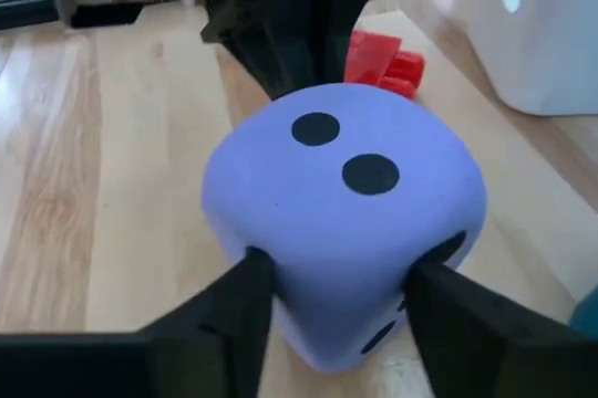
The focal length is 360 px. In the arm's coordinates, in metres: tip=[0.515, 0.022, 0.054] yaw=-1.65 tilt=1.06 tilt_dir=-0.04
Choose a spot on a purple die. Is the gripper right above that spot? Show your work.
Purple die: pixel (344, 182)
Spot straight below the gripper: (340, 262)
Gap right in the picture ≈ 0.002 m
Gap up in the picture ≈ 0.010 m
Picture right, in the arm's axes = (cos(yaw), sin(yaw)) = (cos(-1.65), sin(-1.65)) = (-0.079, -0.997)
Picture up, in the arm's axes = (-sin(yaw), cos(yaw)) = (0.997, -0.079)
Move = gap right × picture right + gap up × picture up = 0.002 × (-0.079, -0.997) + 0.010 × (0.997, -0.079) = (0.010, -0.003) m
New position = tip + move = (0.515, 0.022) + (0.010, -0.003) = (0.525, 0.019) m
Length of the move = √(0.010² + (-0.003)²) = 0.010 m
Lined up (within 0.02 m)? 0.010 < 0.02, so yes
